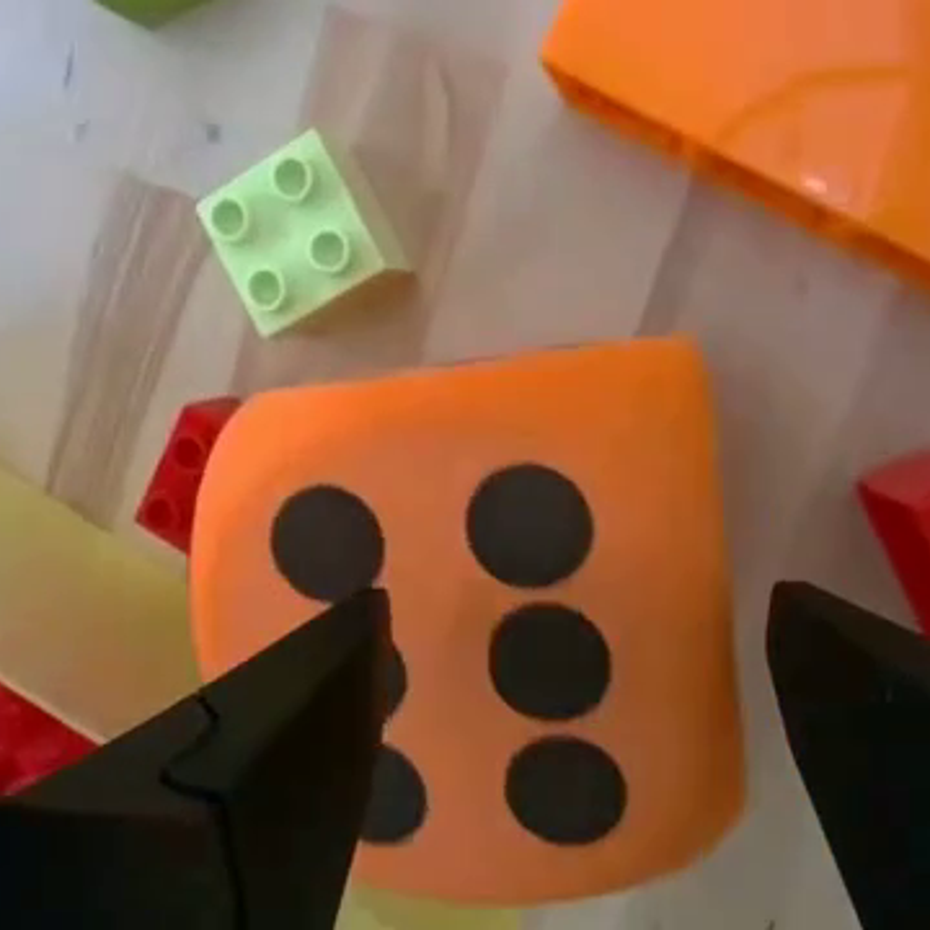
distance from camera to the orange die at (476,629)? Its depth is about 11.3 centimeters.
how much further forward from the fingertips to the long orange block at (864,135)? Close to 5.0 centimeters.
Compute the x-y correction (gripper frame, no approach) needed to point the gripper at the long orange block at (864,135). You'd move 4.9 centimeters to the right and 6.1 centimeters up.
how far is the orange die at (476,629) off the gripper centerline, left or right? From here, 1.4 centimeters to the left.
